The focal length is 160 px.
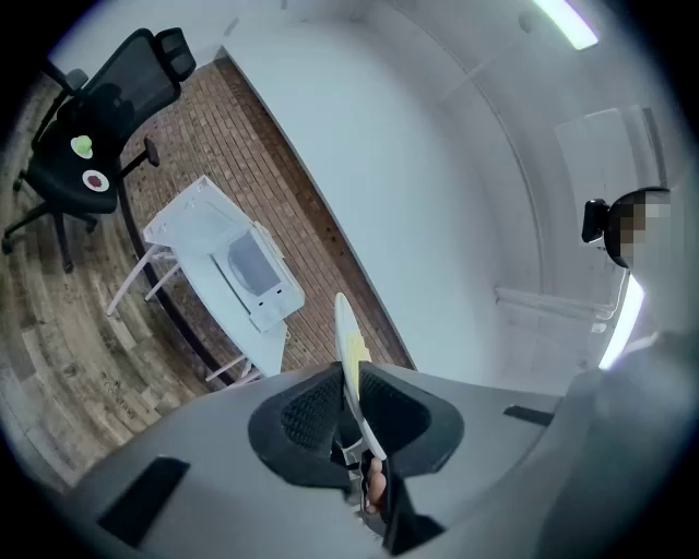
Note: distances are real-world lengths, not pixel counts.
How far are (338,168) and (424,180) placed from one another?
0.70 meters

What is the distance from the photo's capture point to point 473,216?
133.0 centimetres

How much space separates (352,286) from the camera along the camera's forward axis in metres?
1.25

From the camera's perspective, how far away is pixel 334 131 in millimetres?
923

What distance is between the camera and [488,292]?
1529 mm

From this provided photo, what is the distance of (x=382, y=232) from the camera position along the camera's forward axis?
3.636 ft

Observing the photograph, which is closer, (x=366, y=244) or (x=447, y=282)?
(x=366, y=244)

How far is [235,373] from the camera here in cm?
109.5

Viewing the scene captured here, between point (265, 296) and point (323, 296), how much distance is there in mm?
530

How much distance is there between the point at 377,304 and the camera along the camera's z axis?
4.357 feet

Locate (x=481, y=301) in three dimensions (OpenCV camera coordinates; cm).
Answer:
(142.1, 22.6, 150.8)

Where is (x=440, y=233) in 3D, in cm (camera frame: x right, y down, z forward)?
(75.3, -39.9, 124.1)

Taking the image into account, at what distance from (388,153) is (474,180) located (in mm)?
1014

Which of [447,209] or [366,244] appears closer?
[366,244]

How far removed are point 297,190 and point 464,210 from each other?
1460 millimetres

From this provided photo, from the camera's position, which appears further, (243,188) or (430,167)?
(430,167)

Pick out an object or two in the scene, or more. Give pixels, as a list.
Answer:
- plate (350,356)

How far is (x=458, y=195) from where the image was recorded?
4.112 feet
